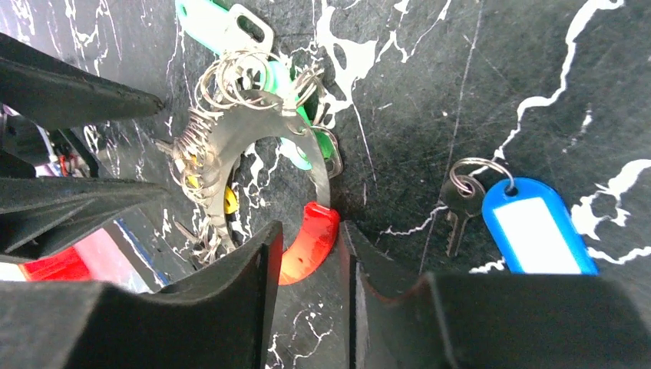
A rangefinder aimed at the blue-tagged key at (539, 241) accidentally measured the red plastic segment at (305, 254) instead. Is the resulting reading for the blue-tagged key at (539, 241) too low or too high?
too high
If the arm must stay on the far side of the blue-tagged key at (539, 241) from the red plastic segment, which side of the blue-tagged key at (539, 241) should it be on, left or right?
right
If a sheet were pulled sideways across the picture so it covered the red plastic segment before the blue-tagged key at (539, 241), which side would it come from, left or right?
left
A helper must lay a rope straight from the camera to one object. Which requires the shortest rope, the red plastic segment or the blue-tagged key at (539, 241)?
the blue-tagged key
